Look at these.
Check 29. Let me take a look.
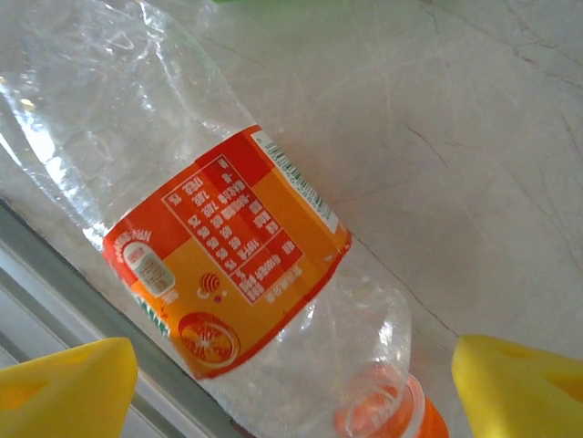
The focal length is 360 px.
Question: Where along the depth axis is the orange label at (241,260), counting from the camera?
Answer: 7.8 cm

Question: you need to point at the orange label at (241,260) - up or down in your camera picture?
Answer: up

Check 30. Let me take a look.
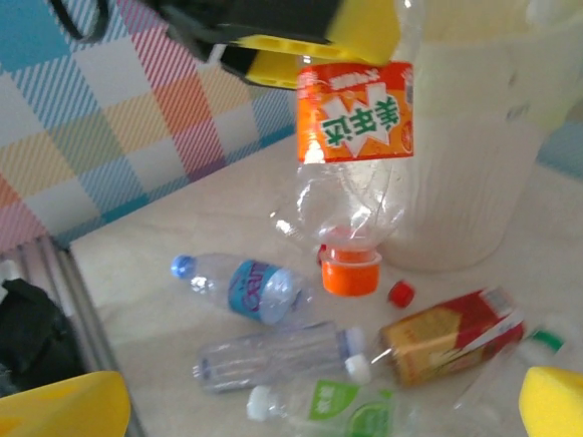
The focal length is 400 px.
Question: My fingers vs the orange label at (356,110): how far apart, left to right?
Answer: right: 1.5 cm

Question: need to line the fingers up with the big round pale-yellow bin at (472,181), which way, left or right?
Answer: right

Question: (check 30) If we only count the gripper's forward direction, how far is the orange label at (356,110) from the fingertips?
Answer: 10.9 cm

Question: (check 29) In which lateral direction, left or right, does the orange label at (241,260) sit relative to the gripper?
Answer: left

